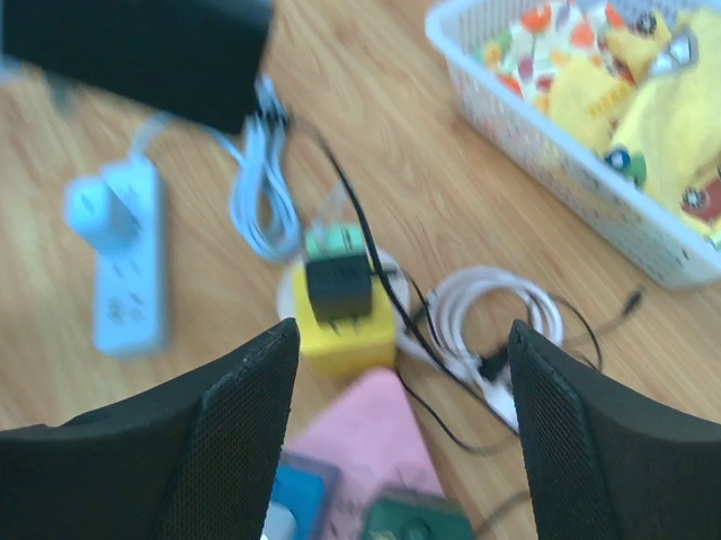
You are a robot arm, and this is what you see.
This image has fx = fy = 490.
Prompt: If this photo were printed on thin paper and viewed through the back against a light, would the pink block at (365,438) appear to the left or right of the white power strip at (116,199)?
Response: Left

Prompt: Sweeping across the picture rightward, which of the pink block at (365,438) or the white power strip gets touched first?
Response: The white power strip

